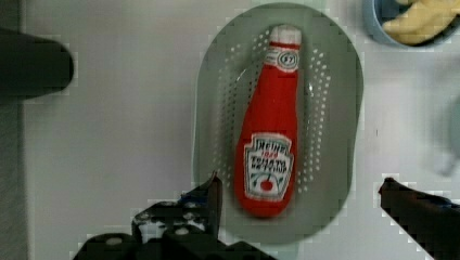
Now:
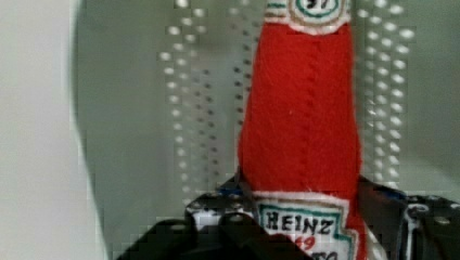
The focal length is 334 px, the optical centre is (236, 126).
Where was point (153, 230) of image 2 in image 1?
on the gripper
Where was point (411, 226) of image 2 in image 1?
on the gripper
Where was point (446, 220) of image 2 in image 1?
on the gripper
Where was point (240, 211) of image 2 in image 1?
on the gripper
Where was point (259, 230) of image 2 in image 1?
on the gripper
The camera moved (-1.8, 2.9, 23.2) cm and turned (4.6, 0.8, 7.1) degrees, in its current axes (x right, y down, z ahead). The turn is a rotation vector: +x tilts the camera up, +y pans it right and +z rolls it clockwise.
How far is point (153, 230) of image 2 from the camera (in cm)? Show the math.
Match in image 1: it moves with the camera, so can't triangulate
Depth ≈ 10.4 cm
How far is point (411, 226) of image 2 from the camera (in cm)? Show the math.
Match in image 1: it moves with the camera, so can't triangulate
Depth ≈ 11.7 cm
